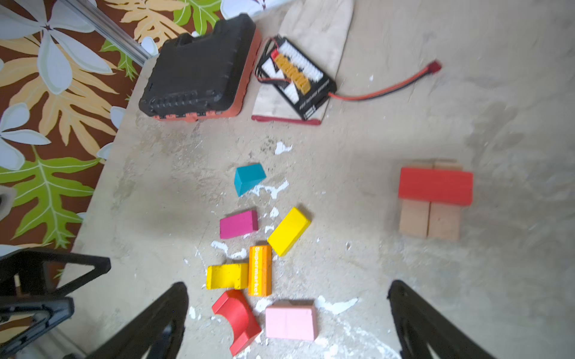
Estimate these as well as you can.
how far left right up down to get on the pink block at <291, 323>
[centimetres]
right 0.7 cm, down 15.8 cm
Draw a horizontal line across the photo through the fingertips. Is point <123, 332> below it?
yes
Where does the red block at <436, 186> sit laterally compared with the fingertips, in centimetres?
right 14.8 cm
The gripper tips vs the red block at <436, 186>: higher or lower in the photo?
lower
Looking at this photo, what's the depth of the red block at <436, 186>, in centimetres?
approximately 19.8 cm
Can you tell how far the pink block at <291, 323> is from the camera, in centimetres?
approximately 23.4 cm
